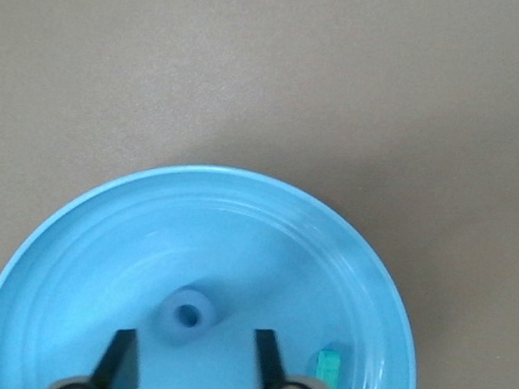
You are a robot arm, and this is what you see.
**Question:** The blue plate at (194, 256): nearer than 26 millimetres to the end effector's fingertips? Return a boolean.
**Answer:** false

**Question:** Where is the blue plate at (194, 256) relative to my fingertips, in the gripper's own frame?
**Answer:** left by 4 millimetres, then up by 22 millimetres, then forward by 55 millimetres

